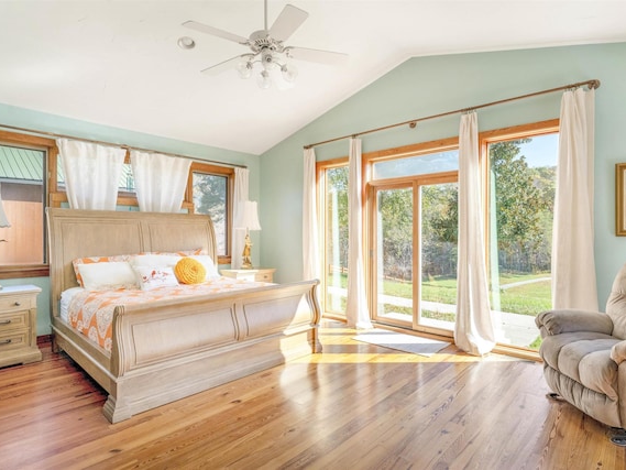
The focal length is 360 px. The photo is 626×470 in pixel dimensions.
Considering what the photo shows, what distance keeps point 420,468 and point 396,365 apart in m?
1.49

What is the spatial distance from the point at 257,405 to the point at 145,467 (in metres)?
0.84

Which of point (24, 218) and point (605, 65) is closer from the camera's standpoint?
point (605, 65)

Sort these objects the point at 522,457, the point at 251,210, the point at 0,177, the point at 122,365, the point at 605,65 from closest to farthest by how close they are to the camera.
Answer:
the point at 522,457
the point at 122,365
the point at 605,65
the point at 0,177
the point at 251,210

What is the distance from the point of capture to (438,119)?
420 cm

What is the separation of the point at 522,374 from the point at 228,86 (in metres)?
4.30

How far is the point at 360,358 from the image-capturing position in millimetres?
3613

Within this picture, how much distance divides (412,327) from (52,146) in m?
4.79

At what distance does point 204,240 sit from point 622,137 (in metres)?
4.78

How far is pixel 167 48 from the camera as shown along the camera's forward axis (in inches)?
139

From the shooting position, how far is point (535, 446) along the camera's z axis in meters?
2.09

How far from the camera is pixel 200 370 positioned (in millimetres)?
2922

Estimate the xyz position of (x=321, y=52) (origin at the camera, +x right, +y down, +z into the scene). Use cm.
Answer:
(7, -134, 265)

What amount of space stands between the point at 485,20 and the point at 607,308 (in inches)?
105

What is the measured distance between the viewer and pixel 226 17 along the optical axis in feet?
10.6

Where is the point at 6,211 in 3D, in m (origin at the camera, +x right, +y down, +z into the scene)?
(-3.36, -0.25, 4.08)

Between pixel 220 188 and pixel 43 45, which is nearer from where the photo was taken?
pixel 43 45

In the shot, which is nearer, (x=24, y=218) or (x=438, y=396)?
(x=438, y=396)

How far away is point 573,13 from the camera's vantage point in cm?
279

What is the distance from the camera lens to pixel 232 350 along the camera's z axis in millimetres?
3104

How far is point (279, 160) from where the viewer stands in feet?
19.7

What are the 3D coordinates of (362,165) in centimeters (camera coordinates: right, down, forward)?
(68, -95, 494)

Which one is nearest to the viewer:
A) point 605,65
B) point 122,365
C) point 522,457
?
point 522,457
